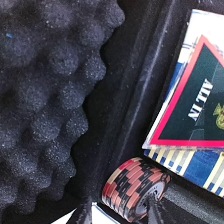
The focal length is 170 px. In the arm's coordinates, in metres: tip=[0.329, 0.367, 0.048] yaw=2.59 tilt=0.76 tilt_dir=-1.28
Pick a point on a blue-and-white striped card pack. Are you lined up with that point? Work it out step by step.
Blue-and-white striped card pack: pixel (215, 168)
Where the gripper would land if lowered straight down: (119, 204)
Offset right in the picture ≈ 0.053 m
Offset up in the picture ≈ 0.025 m
Picture right, in the arm's axes = (cos(yaw), sin(yaw)) = (cos(2.59), sin(2.59)) = (-0.852, 0.524)
Picture up, in the arm's axes = (-sin(yaw), cos(yaw)) = (-0.524, -0.852)
Move = offset right · picture right + offset up · picture up = 0.053 · (-0.852, 0.524) + 0.025 · (-0.524, -0.852) = (-0.058, 0.006) m
New position = tip + move = (0.329, 0.367) + (-0.058, 0.006) = (0.271, 0.373) m
Distance to move = √((-0.058)² + 0.006²) = 0.058 m
Lined up (within 0.02 m)? 0.058 ≥ 0.02, so no
